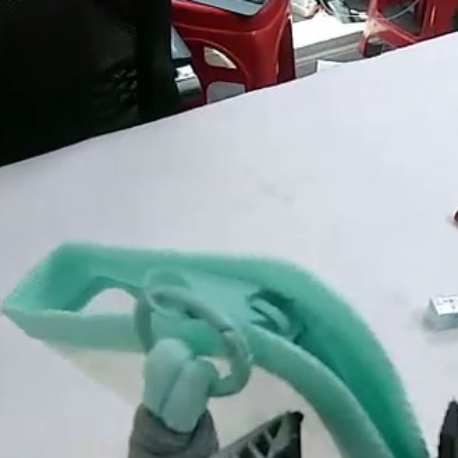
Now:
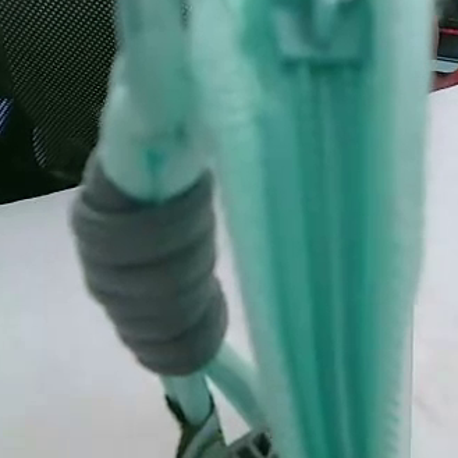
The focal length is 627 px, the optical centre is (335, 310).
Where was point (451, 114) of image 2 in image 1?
[237, 131]
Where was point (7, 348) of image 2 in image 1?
out of view
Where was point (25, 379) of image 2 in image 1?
out of view
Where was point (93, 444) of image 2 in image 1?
out of view
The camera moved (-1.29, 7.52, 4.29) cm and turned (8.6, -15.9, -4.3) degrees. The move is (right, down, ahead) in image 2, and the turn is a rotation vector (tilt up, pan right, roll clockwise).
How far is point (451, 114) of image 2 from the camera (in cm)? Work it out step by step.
Same point in image 1: (237, 131)
Lens distortion: small
With the camera's turn undone = (237, 131) rotated by (-8.6, 15.9, 4.3) degrees = (422, 230)
Disparity in y = 230 − 114 = 116 px
Pixels from centre = 230 − 310 = -80 px
Depth = (focal length × move down − pixels from centre × move ahead) ÷ disparity = (627 × 7.52 − (-80) × 4.29) ÷ 116 = (4715.04 − (-343.2)) ÷ 116 = 5058.24 ÷ 116 = 43.6 cm
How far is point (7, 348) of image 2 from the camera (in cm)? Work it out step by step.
Same point in image 1: out of view, so can't triangulate
Estimated depth ≈ 34.8 cm
